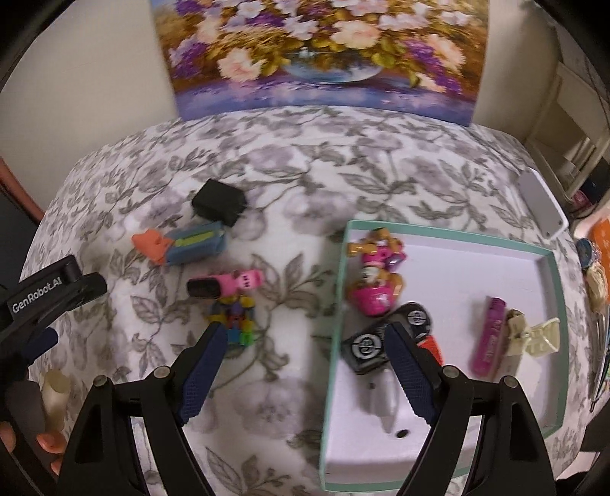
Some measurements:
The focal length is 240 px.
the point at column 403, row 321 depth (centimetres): 15.8
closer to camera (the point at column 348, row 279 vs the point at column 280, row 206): point at column 348, row 279
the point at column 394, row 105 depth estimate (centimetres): 32.9
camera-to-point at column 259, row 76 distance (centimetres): 31.0
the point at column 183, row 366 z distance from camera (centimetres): 7.3
